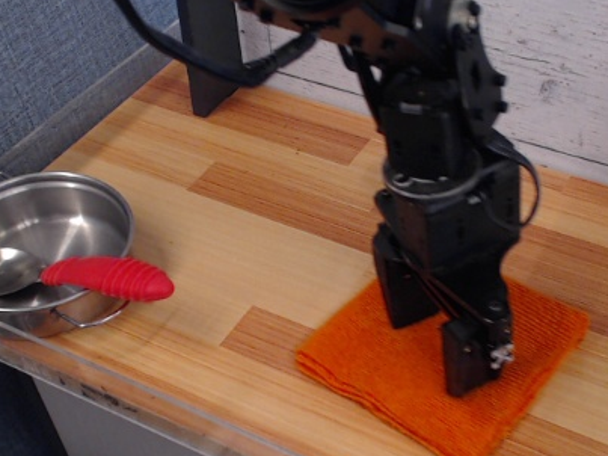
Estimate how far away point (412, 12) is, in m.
0.291
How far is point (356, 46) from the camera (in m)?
0.307
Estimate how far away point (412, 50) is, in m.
0.297
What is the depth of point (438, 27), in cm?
30.3
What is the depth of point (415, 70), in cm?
31.9
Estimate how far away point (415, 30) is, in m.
0.291
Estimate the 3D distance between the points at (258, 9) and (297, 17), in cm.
1.3
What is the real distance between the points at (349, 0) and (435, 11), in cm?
5.2
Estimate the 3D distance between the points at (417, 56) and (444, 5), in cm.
1.9
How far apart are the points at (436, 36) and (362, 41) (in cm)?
2.5
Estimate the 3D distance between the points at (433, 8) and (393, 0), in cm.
1.9
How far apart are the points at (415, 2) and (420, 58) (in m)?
0.019
